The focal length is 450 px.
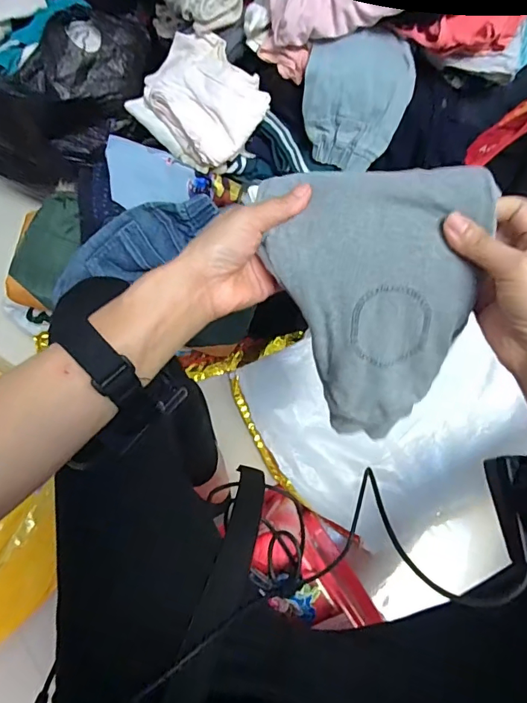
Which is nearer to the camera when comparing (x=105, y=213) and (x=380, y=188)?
(x=380, y=188)

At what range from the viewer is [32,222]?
0.72 metres

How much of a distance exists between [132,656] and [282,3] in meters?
0.77

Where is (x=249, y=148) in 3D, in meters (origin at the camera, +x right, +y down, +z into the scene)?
(-0.022, -0.323, 0.716)

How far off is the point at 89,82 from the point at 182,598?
2.529ft

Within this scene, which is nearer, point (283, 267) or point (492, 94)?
point (283, 267)

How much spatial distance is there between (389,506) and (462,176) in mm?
614

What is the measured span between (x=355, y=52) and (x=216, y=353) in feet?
1.67

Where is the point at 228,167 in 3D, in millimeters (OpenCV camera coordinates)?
(-54, -287, 705)

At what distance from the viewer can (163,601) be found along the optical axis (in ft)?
1.25

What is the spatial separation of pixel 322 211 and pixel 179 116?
42.4cm

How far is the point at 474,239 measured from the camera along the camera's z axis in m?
0.30

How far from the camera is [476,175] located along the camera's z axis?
0.31m

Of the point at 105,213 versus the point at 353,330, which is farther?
the point at 105,213

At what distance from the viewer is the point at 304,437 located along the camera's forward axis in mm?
807

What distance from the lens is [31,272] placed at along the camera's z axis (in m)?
0.70

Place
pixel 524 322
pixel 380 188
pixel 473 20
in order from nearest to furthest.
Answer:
pixel 524 322, pixel 380 188, pixel 473 20

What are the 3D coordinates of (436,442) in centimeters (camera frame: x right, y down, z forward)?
(30.7, 16.2, 80.3)

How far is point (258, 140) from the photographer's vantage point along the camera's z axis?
2.315ft

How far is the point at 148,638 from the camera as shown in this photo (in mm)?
361

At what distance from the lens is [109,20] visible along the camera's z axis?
75.4 cm

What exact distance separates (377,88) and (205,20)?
26.6 cm

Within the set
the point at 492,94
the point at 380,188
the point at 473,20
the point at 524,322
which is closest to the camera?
the point at 524,322
